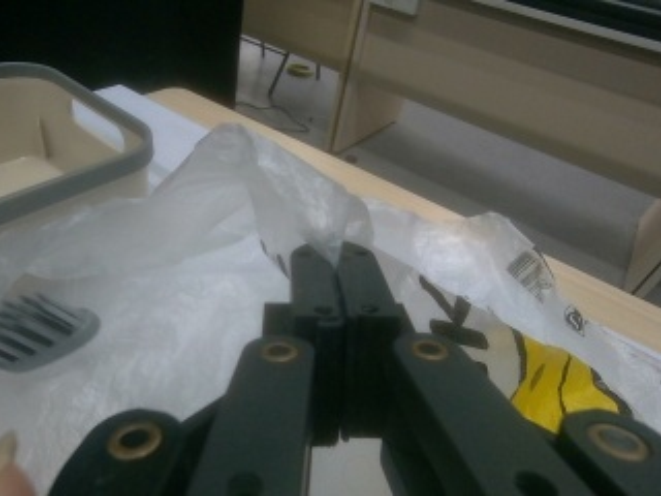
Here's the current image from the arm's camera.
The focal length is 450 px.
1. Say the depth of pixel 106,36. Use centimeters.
93.7 centimeters
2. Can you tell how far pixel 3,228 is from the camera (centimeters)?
23.5 centimeters
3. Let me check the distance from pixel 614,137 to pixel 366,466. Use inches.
57.4 inches
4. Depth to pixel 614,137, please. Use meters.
1.381 meters
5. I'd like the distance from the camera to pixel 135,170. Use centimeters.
29.6 centimeters
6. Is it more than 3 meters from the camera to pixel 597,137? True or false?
False
